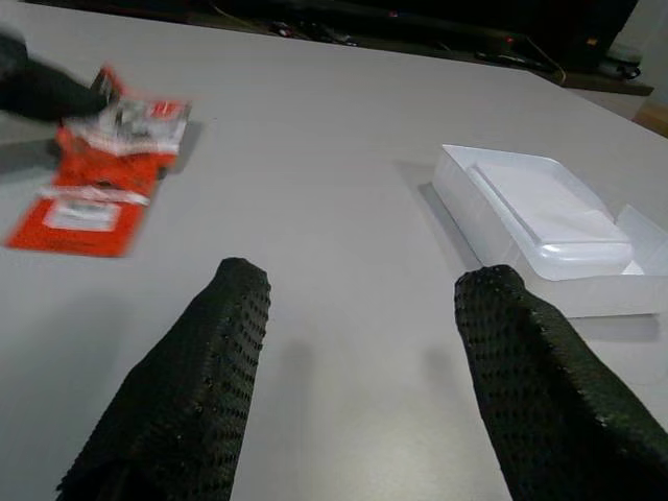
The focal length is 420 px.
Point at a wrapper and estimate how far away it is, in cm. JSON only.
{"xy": [105, 166], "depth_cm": 23.4}
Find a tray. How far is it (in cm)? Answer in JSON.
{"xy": [543, 224], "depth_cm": 22.4}
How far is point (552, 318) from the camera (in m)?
0.072
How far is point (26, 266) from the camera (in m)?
0.178
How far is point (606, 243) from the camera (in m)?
0.220
